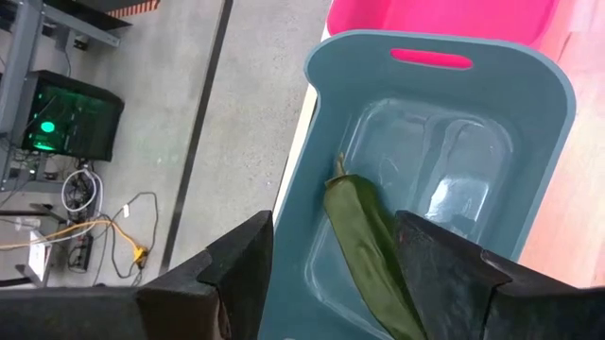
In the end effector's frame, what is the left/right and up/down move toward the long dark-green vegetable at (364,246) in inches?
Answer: right: 1.2 inches; down: 2.5 inches
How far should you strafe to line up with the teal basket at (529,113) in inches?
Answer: right: 4.3 inches
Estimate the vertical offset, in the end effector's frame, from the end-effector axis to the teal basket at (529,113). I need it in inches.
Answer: up: 1.2 inches
